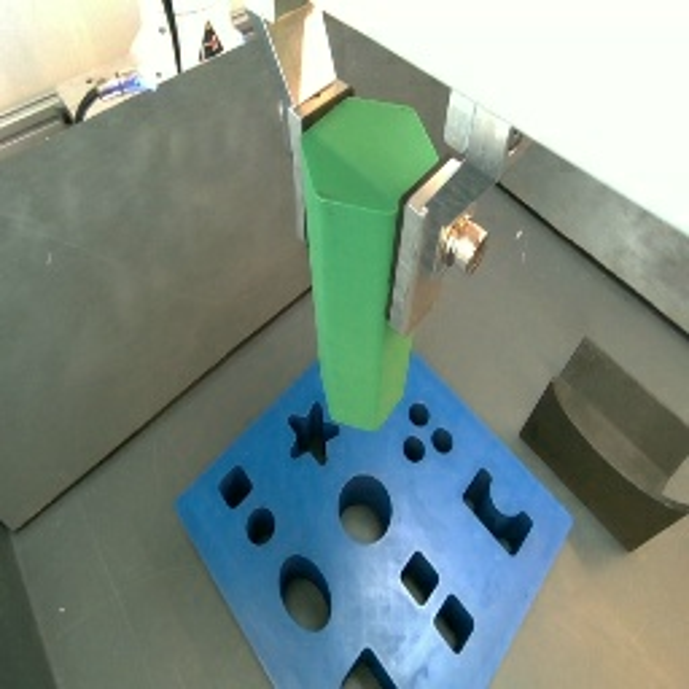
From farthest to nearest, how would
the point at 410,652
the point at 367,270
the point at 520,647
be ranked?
1. the point at 520,647
2. the point at 410,652
3. the point at 367,270

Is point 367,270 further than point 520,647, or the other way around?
point 520,647

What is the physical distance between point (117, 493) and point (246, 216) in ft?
0.789

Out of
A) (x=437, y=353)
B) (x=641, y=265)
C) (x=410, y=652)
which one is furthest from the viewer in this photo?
(x=641, y=265)

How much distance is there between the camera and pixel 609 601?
35.6cm

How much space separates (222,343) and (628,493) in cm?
39.0

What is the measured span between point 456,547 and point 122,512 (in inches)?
11.42

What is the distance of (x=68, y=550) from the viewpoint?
14.19 inches

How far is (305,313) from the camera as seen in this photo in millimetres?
489

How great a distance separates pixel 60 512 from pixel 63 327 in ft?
0.413

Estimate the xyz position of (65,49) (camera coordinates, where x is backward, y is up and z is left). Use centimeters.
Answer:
(-69.1, 37.0, 44.8)

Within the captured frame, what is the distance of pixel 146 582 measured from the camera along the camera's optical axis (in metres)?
0.351

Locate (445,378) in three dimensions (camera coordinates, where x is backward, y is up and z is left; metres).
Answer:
(-0.454, -0.025, -0.117)

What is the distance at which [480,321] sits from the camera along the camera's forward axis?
492mm

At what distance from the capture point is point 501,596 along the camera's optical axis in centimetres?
30.8

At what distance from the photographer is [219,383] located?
442mm

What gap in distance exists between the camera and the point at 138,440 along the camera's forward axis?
1.344ft

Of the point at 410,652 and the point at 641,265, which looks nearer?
the point at 410,652

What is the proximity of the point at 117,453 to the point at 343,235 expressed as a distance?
36.6cm

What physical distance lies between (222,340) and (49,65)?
1.782 feet

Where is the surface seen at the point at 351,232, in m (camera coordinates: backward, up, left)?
(-0.122, 0.025, -0.004)

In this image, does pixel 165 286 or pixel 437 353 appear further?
pixel 437 353

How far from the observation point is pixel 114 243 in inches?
15.09
